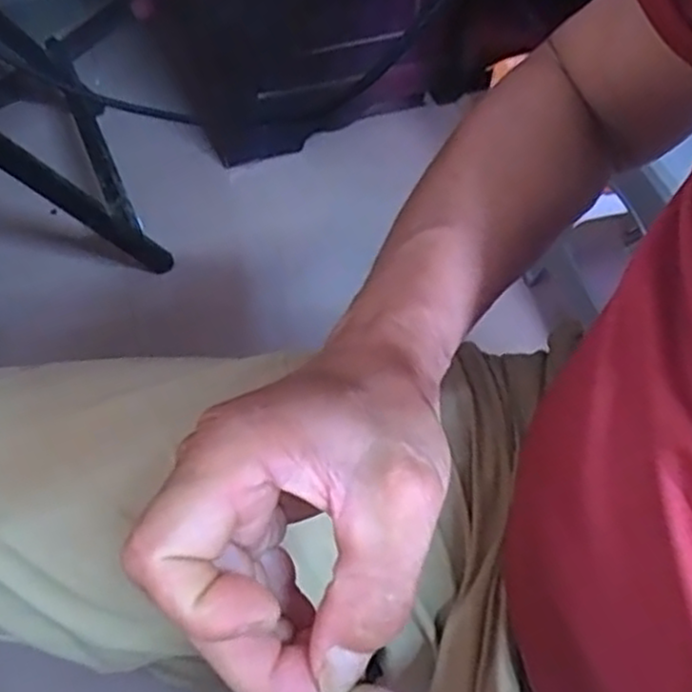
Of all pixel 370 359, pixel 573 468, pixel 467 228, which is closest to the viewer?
pixel 370 359

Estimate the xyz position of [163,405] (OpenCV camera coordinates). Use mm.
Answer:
(-92, 30, 366)

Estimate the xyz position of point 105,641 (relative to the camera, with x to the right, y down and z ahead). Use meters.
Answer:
(-0.120, 0.146, 0.366)

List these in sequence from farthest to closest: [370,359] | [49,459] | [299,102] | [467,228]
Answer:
[299,102] > [49,459] > [467,228] > [370,359]

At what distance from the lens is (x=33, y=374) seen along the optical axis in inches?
15.32

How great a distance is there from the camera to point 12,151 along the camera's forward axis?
2.598ft

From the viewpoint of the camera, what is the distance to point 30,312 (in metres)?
1.010

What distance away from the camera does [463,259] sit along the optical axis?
11.97 inches

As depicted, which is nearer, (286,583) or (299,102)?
(286,583)

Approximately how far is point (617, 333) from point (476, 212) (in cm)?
7.7

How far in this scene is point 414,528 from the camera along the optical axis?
0.714 ft

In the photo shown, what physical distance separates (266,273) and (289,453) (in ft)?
3.205

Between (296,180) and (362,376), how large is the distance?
1.007 metres

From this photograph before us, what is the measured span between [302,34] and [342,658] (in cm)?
95.4

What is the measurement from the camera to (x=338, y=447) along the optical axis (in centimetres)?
22.1

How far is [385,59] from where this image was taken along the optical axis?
1.138 metres

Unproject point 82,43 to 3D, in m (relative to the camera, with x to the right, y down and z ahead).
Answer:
(-0.501, -0.576, 1.340)

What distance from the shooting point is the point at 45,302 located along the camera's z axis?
1.024 meters

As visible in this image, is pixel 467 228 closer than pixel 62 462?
Yes

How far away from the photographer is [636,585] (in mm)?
240

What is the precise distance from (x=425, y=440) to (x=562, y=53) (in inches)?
9.64

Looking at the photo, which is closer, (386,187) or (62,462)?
(62,462)
